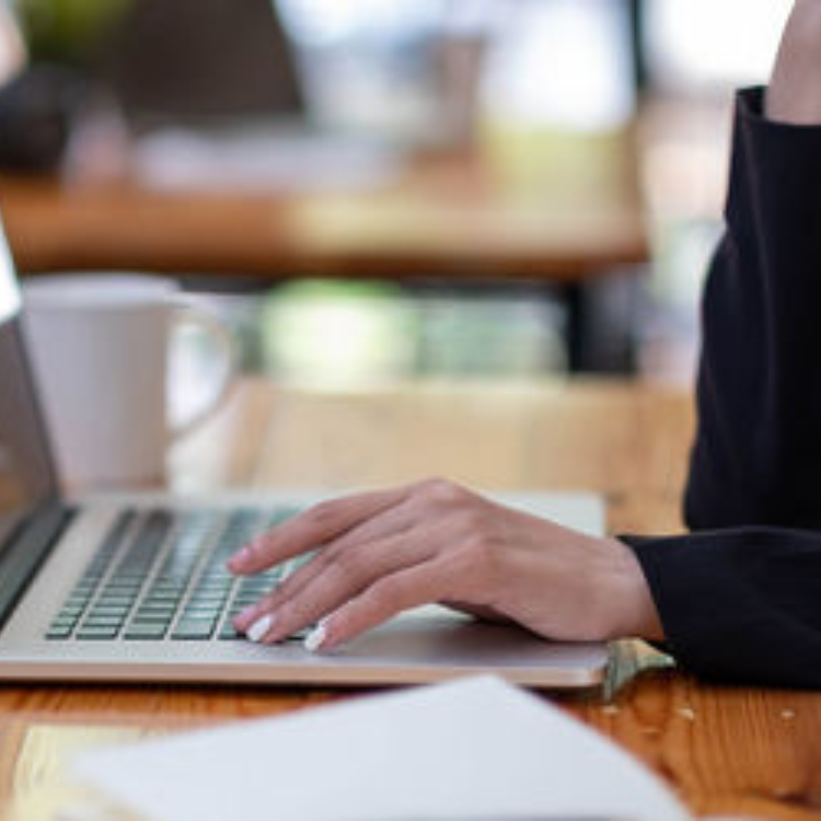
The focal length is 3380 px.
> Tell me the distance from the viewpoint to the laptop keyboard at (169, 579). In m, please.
1.30
